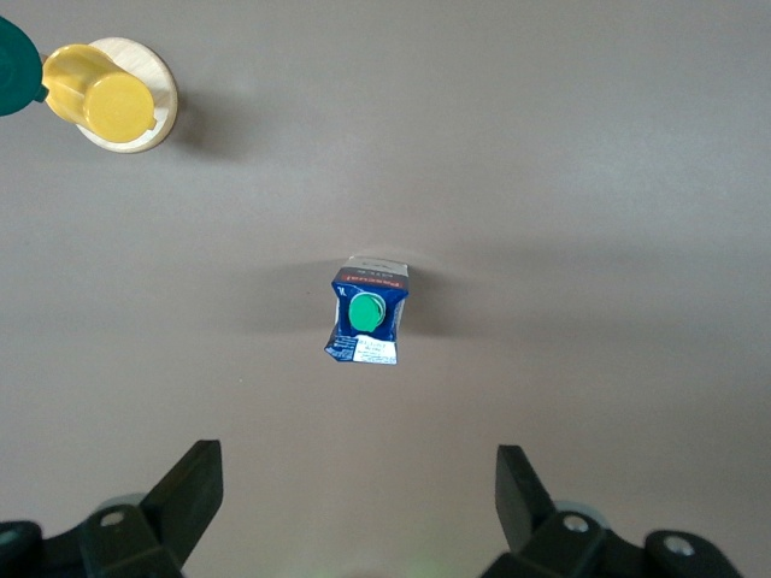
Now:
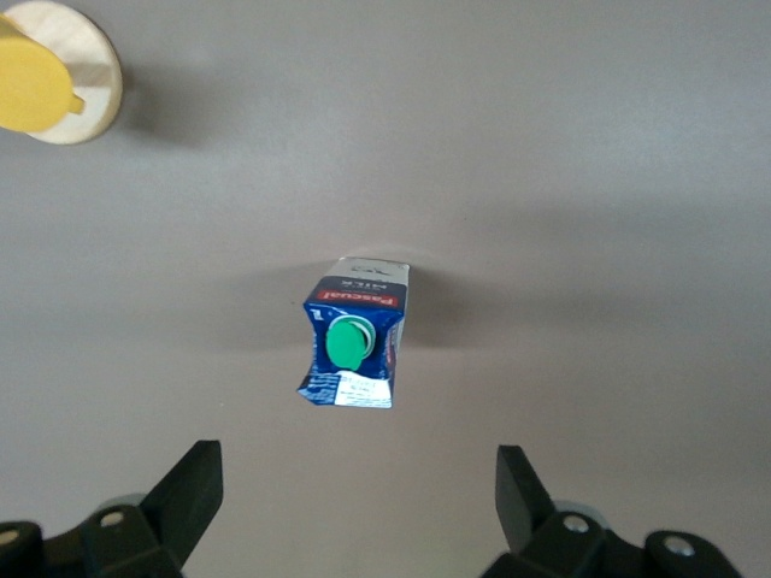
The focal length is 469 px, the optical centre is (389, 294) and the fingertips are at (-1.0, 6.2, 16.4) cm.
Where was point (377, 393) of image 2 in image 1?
[386, 352]
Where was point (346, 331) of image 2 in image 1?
[364, 303]
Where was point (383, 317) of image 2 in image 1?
[392, 294]
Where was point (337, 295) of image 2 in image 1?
[356, 278]
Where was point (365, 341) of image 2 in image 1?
[379, 311]
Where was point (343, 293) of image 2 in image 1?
[361, 277]
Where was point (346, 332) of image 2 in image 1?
[364, 304]
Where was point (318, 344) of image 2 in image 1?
[342, 313]
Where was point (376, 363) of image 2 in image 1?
[386, 329]
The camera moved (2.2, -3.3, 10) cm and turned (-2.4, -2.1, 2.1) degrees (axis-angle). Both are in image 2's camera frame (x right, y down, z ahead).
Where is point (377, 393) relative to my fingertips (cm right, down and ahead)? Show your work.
Same point in image 1: (386, 352)
Lens distortion: small
Corrected for the turn = (386, 352) rotated by (2.4, 2.1, -2.1) degrees = (405, 332)
Disparity in y = 332 - 393 = -61 px
Pixels from centre = 332 - 294 = 38 px
Depth = (focal length · move down - pixels from centre · move ahead) / disparity = (469 · (-3.3) - 38 · 10) / (-61) = (-1547.7 - 380) / (-61) = -1927.7 / (-61) = 31.6 cm
Right of the camera = (x - centre x) · depth / focal length = (377 - 389) · 31.6 / 469 = -0.8 cm
Down from the camera = (y - centre y) · depth / focal length = (393 - 294) · 31.6 / 469 = 6.7 cm
From the fingertips = (right, down, depth) - fingertips = (-0.8, 6.7, 31.6) - (-1.0, 6.2, 16.4) = (0.2, 0.5, 15.2) cm
Between the fingers? no
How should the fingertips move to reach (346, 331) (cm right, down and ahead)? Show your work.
Same point in image 1: (364, 303)
Lens distortion: small
Corrected for the turn = (364, 303) rotated by (2.4, 2.1, -2.1) degrees = (381, 284)
Disparity in y = 284 - 331 = -47 px
Pixels from centre = 284 - 294 = -10 px
Depth = (focal length · move down - pixels from centre · move ahead) / disparity = (469 · (-3.3) - (-10) · 10) / (-47) = (-1547.7 - (-100)) / (-47) = -1447.7 / (-47) = 30.8 cm
Right of the camera = (x - centre x) · depth / focal length = (346 - 389) · 30.8 / 469 = -2.8 cm
Down from the camera = (y - centre y) · depth / focal length = (331 - 294) · 30.8 / 469 = 2.4 cm
From the fingertips = (right, down, depth) - fingertips = (-2.8, 2.4, 30.8) - (-1.0, 6.2, 16.4) = (-1.8, -3.8, 14.4) cm
Between the fingers? no
